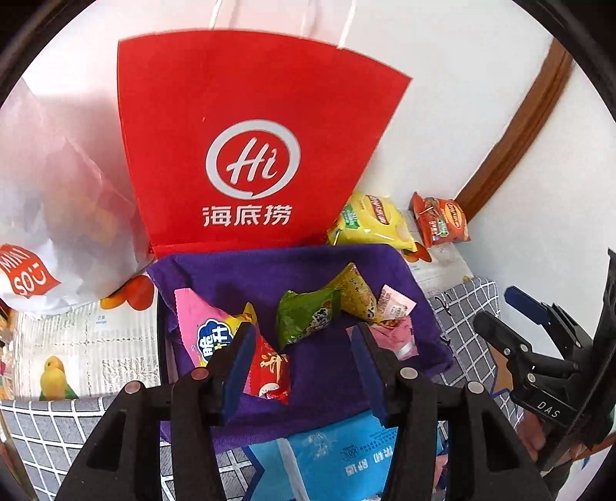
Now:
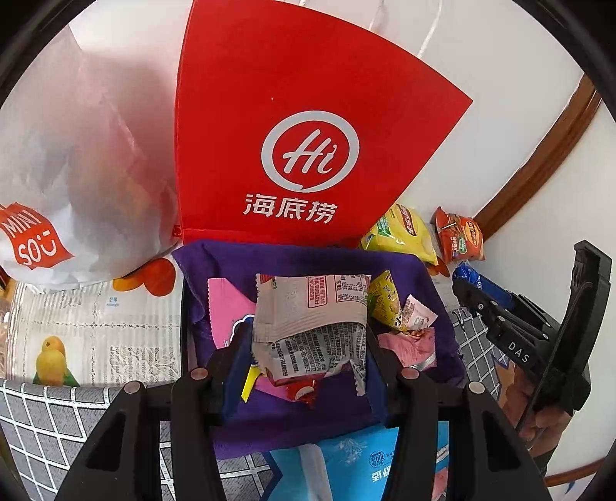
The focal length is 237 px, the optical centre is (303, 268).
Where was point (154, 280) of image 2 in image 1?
[135, 296]
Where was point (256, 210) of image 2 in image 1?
[215, 221]
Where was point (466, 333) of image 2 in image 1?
[453, 317]
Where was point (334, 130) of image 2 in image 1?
[270, 135]
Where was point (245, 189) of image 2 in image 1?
[200, 204]
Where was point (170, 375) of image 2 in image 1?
[155, 381]
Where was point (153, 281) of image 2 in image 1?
[134, 297]
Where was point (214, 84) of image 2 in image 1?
[150, 117]
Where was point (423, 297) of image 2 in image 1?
[400, 285]
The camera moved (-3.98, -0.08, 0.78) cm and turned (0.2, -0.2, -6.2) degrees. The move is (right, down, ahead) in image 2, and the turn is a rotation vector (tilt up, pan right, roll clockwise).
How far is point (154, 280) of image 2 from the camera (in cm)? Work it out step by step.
In image 1: (135, 296)
Lens distortion: too large to triangulate
Depth ≈ 23.0 cm
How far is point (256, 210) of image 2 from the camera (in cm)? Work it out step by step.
In image 1: (215, 221)
Lens distortion: too large to triangulate
Depth ≈ 22.5 cm
